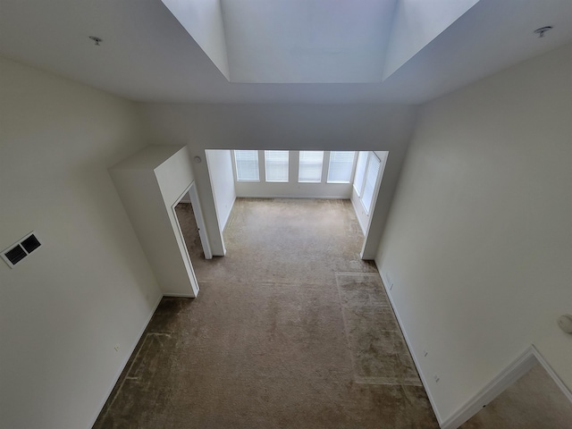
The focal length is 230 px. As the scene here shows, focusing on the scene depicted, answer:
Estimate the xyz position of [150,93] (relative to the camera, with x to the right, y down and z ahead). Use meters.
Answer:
(-1.56, -1.39, 2.59)

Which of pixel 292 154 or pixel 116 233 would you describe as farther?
pixel 292 154

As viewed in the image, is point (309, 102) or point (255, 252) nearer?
point (309, 102)

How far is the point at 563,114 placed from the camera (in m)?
1.43

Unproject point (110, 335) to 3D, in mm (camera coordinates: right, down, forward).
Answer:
(-2217, 1529, 2844)

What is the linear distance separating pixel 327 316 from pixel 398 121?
3267 millimetres

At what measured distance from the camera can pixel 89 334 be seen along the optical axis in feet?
8.27

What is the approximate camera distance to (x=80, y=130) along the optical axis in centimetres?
230

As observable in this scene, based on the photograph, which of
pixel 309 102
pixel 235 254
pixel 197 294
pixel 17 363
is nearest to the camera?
pixel 17 363

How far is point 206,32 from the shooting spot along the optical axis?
1.50 m

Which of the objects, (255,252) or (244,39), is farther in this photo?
(255,252)

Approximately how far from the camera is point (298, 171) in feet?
22.5

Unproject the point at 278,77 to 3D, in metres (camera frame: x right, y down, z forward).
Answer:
(-0.07, -1.27, 2.08)

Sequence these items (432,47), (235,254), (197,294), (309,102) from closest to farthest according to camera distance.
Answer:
(432,47), (309,102), (197,294), (235,254)

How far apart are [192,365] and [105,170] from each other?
2.78 m

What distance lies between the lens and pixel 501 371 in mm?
1854

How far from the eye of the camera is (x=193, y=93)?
2.58m

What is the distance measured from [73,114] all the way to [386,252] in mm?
4804

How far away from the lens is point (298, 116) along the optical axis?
334cm

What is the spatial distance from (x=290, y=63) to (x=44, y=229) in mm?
2657

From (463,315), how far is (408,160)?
2251 millimetres

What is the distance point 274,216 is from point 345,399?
4.35 m

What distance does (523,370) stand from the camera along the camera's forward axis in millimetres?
1765
